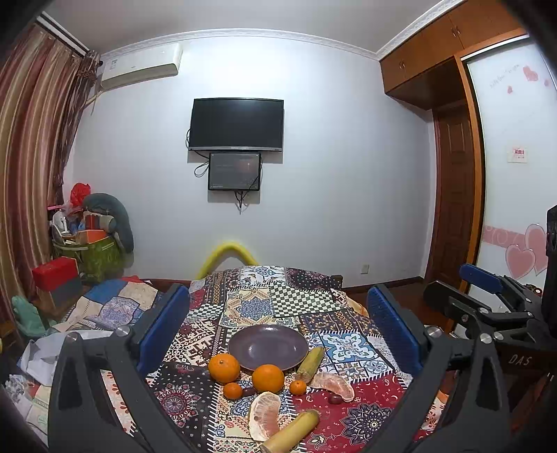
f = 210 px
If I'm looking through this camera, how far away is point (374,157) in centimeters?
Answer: 179 centimeters.
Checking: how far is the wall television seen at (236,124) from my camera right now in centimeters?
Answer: 149 centimeters.
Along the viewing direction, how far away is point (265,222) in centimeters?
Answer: 172 centimeters.
